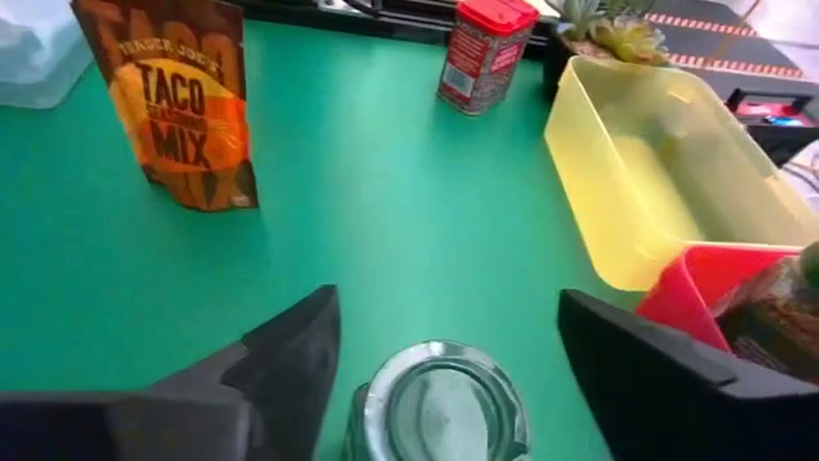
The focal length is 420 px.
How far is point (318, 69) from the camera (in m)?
0.37
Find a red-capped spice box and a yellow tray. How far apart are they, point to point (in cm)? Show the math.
Red-capped spice box: at (495, 21), depth ≈ 31.2 cm
Yellow tray: at (675, 185), depth ≈ 36.0 cm
Gap across the image ≈ 20.4 cm
Depth gap = 36.0 - 31.2 = 4.8 cm
Distance = √(gap across the image² + depth gap²) = √(20.4² + 4.8²) = 21.0 cm
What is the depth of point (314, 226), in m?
0.27
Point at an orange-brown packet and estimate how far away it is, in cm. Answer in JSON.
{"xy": [166, 44], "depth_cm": 19.0}
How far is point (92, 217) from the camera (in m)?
0.24
